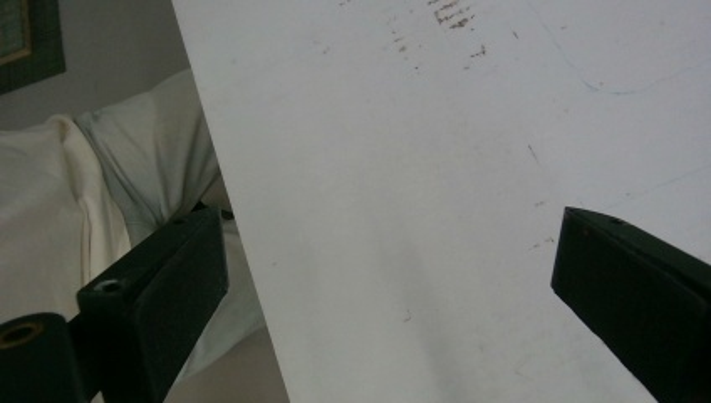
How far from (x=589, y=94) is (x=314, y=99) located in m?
0.22

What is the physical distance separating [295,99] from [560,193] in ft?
0.74

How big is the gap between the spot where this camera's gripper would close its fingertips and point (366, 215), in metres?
0.17

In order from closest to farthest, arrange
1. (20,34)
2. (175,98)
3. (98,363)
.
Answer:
(98,363)
(175,98)
(20,34)

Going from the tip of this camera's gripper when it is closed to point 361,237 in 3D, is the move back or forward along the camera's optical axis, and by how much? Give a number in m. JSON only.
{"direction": "forward", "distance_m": 0.168}

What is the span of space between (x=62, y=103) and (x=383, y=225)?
1354 mm

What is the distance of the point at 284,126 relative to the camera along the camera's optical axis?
313mm

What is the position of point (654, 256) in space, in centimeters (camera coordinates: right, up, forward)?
(5.7, -1.0, 6.8)

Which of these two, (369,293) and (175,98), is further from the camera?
(175,98)

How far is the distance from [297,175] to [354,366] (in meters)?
0.15

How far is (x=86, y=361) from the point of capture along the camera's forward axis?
6.0 cm

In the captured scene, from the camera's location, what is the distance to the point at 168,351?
6.8cm

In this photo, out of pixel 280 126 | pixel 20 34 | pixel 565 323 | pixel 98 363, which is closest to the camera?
pixel 98 363

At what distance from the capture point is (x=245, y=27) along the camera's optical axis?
1.128 feet

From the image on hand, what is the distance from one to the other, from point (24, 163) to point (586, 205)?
1.836ft

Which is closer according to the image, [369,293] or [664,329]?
[664,329]

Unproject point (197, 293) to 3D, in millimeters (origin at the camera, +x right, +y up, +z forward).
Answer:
(-34, -20, 78)

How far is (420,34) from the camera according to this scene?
318 mm

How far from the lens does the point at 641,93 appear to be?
0.921ft

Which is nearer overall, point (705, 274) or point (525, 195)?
point (705, 274)

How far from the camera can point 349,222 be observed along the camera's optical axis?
0.28 meters

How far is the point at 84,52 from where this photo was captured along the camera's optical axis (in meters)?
1.20

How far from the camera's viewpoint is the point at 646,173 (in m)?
0.27

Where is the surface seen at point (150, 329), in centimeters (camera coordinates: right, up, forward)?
(-3.5, -2.2, 6.2)

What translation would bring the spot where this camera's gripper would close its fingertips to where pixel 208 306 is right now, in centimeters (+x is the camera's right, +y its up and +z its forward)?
(-4.3, -1.8, -2.8)

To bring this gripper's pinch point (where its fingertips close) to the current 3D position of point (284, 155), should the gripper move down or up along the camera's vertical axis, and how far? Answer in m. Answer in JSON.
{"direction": "up", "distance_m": 0.045}

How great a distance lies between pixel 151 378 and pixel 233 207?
0.25 meters
